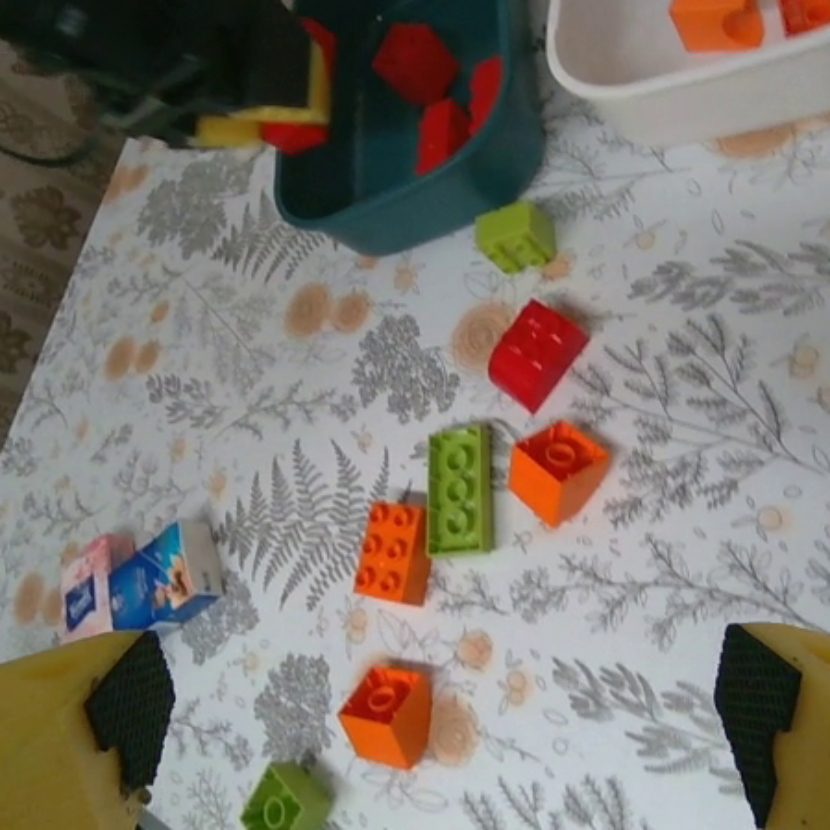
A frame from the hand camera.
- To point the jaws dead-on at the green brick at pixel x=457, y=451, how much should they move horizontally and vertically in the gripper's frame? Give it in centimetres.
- Right by 1 centimetre / down by 12 centimetres
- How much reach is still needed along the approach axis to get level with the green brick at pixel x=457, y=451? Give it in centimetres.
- 25 centimetres
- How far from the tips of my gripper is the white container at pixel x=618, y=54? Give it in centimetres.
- 39 centimetres
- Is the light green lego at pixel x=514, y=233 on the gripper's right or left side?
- Right
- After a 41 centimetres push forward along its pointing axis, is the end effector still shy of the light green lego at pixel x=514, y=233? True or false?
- False
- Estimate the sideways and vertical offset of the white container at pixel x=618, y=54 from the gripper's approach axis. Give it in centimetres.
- Right by 10 centimetres / up by 7 centimetres
